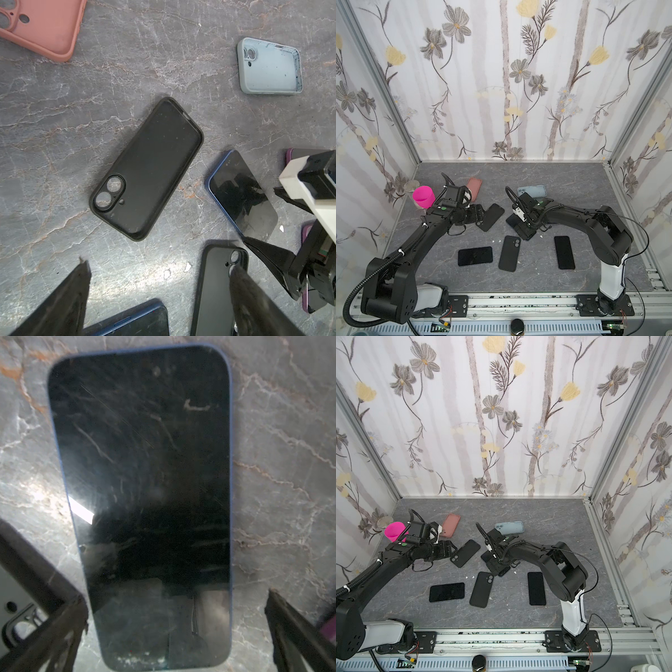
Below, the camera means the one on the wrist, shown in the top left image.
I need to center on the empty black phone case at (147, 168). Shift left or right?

Left

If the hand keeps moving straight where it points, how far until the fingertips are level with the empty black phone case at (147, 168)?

13.1 cm

